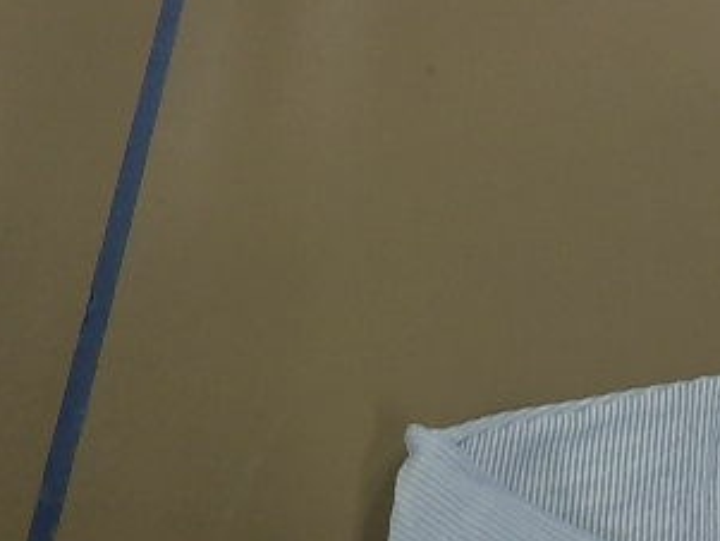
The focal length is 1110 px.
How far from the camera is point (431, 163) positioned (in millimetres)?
473

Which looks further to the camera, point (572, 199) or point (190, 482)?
point (572, 199)

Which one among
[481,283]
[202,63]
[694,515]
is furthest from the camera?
[202,63]

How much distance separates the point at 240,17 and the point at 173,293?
0.140 meters

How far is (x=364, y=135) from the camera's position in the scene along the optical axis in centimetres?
48.3

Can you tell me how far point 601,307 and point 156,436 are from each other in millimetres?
178

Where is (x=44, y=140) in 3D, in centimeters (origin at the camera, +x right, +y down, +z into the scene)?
(-13.3, -5.5, 49.7)

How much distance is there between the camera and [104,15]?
528 millimetres

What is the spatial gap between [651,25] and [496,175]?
4.19 inches

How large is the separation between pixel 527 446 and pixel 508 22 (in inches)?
7.97

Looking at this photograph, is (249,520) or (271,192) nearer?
(249,520)

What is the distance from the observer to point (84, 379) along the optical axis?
0.439 metres

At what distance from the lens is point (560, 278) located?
440mm

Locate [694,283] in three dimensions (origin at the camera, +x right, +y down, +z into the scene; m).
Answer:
(0.133, 0.005, 0.434)

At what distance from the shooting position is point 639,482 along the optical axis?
396mm

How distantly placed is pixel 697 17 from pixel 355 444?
9.80 inches

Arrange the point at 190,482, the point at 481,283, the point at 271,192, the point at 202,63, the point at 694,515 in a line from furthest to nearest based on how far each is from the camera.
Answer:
the point at 202,63
the point at 271,192
the point at 481,283
the point at 190,482
the point at 694,515

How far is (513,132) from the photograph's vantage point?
0.477 m

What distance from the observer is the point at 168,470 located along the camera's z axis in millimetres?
417

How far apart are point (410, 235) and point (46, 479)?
0.168 m

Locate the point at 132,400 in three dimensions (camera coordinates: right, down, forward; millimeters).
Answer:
(-86, 50, 433)

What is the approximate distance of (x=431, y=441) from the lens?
1.345 feet
